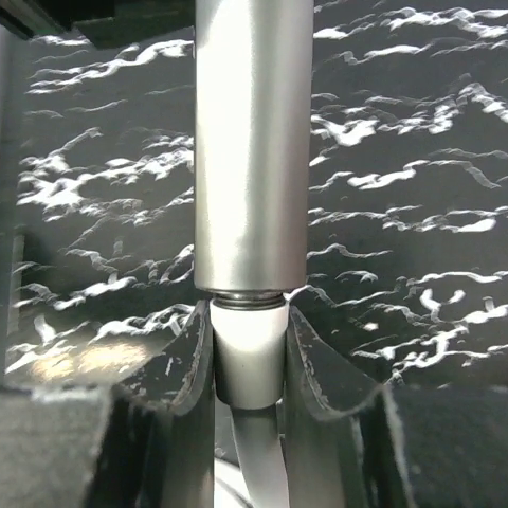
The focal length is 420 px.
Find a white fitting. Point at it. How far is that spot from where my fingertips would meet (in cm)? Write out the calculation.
Where the fingertips would meet: at (254, 312), depth ≈ 14.9 cm
White fitting: at (249, 336), depth ≈ 11.4 cm
Ahead = object depth − fingertip depth = 11.4 − 14.9 = -3.5 cm
Right of the fingertips ≈ -0.1 cm
Down from the fingertips ≈ 0.2 cm
Distance = √(ahead² + right² + down²) = √((-3.5)² + (-0.1)² + 0.2²) = 3.5 cm
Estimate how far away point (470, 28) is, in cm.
41.0
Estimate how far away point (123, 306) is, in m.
0.31
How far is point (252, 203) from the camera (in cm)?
10.6
